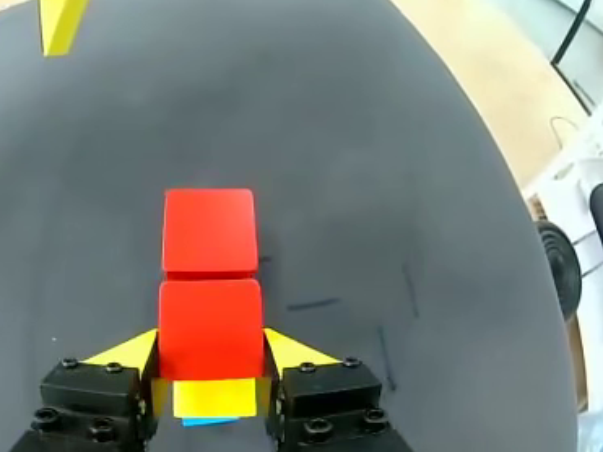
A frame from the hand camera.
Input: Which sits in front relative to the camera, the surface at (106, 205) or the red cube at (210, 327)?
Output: The red cube at (210, 327)
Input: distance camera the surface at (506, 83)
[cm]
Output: Approximately 191.7 cm
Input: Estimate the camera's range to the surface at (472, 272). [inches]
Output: Approximately 10.2 in
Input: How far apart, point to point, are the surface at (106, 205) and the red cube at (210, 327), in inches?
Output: Approximately 7.2 in
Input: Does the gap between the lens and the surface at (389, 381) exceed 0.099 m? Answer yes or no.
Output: Yes
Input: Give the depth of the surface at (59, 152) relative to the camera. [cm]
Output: Approximately 23.5 cm
